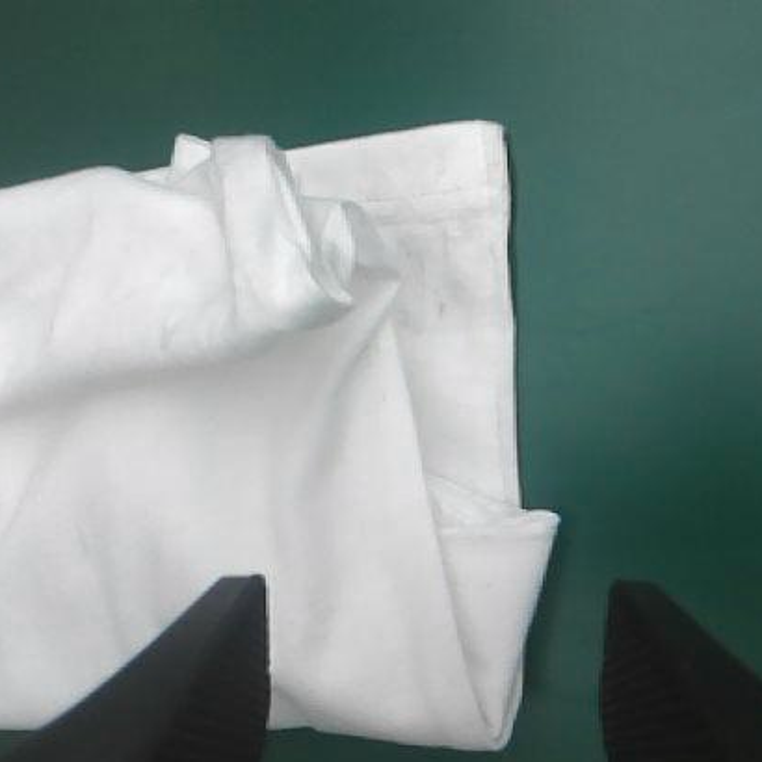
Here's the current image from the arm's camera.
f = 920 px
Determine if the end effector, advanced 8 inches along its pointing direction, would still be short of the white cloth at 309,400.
No
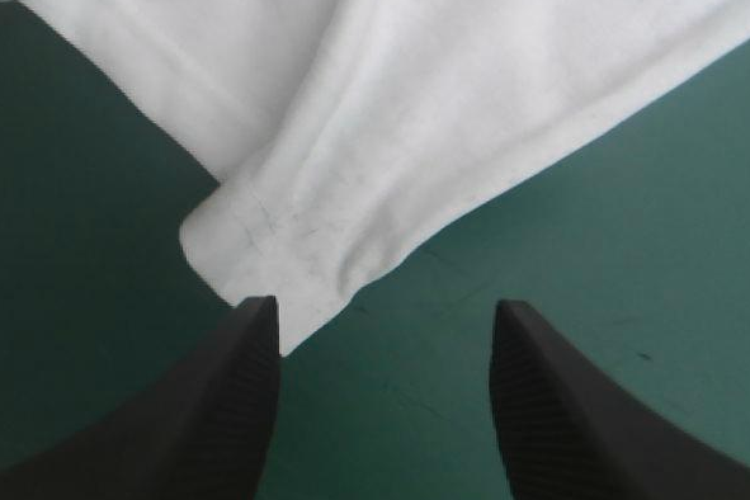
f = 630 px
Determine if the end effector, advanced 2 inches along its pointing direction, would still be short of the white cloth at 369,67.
Yes
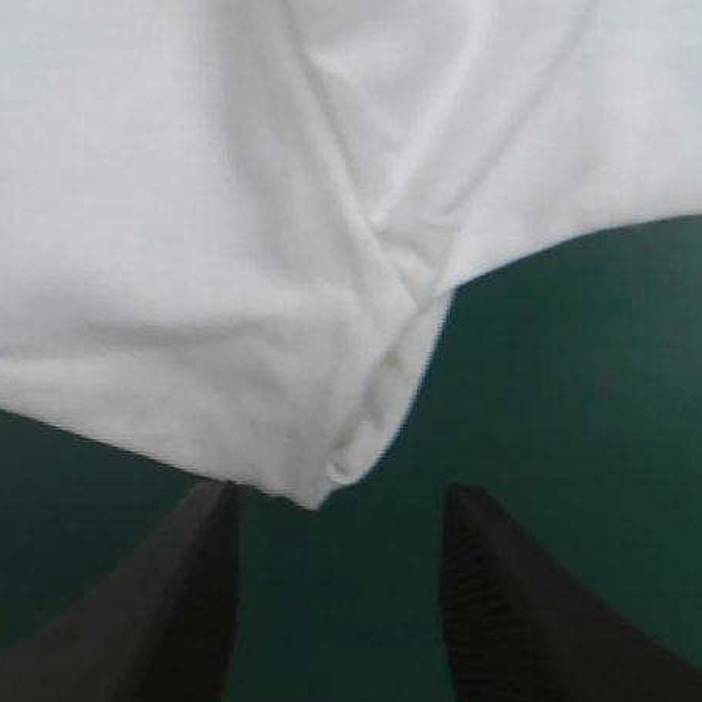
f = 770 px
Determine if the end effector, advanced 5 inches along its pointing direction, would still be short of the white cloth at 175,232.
No
